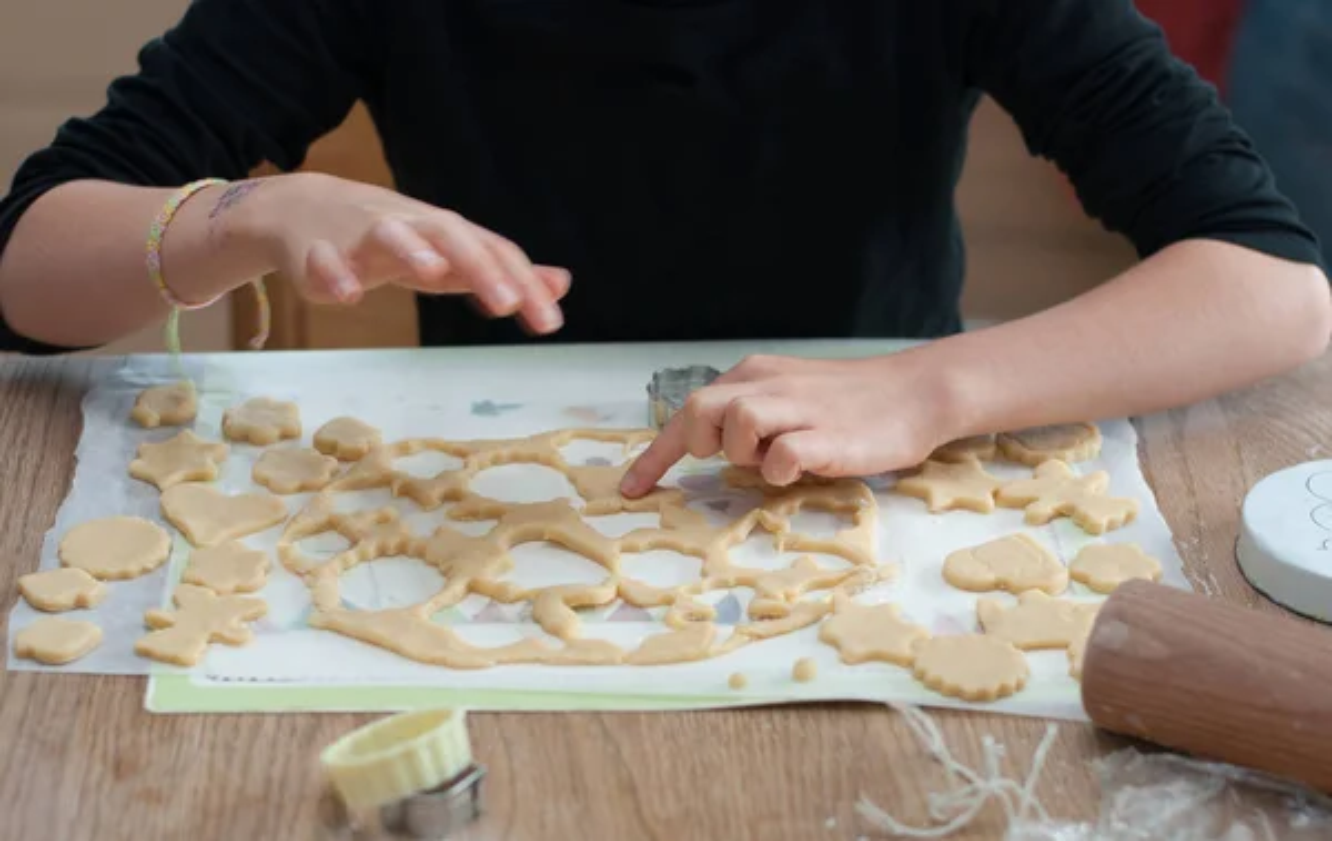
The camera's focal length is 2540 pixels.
**Question:** how long is the dough scrap seen at (x=584, y=540)
**Answer:** At its longest, the dough scrap seen at (x=584, y=540) measures roughly 1.0 ft.

**Question:** distance camera the rolled cookie dough seen at (x=1068, y=498)
**Answer:** From the lens, the rolled cookie dough seen at (x=1068, y=498) is about 4.2 ft away.

**Question:** From the image, estimate how long the rolled cookie dough seen at (x=1068, y=498) really is.
**Answer:** Based on the photo, the length of the rolled cookie dough seen at (x=1068, y=498) is estimated at 0.2 ft.

**Question:** distance camera the cut-out dough shape seen at (x=198, y=624)
**Answer:** Seen from the camera, the cut-out dough shape seen at (x=198, y=624) lies at a depth of 3.9 ft.

